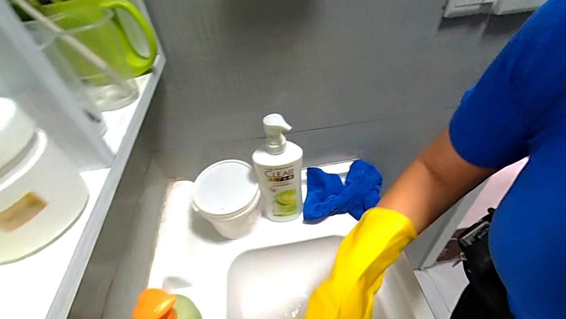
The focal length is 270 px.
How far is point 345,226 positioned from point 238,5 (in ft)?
1.539

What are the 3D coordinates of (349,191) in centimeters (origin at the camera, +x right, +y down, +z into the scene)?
(14.2, 6.9, 58.3)

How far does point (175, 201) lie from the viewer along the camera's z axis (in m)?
0.591

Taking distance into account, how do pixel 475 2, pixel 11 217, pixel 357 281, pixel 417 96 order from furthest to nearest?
pixel 417 96
pixel 475 2
pixel 357 281
pixel 11 217

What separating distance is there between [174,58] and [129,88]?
151 mm

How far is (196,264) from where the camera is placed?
0.525 meters

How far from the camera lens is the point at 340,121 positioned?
578 millimetres

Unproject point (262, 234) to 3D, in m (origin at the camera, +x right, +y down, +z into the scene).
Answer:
(-0.045, 0.160, 0.583)

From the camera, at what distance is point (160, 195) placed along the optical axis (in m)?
0.608

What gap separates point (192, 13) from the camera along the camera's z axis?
397 millimetres

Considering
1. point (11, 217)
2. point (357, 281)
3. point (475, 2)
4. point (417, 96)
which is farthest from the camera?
point (417, 96)

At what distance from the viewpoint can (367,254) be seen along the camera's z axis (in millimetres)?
328

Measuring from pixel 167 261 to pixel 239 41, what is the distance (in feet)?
1.346

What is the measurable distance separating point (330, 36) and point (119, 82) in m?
0.329

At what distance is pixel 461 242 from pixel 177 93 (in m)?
0.545

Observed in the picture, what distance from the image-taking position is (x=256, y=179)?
1.726 ft

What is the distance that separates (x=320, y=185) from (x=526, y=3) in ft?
1.604

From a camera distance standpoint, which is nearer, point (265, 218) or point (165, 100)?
point (165, 100)

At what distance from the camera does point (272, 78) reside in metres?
0.513

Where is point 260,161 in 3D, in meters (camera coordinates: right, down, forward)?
(-0.038, 0.003, 0.474)

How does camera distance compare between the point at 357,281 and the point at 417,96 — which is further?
the point at 417,96

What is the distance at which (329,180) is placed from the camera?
2.104ft

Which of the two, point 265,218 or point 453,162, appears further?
point 265,218
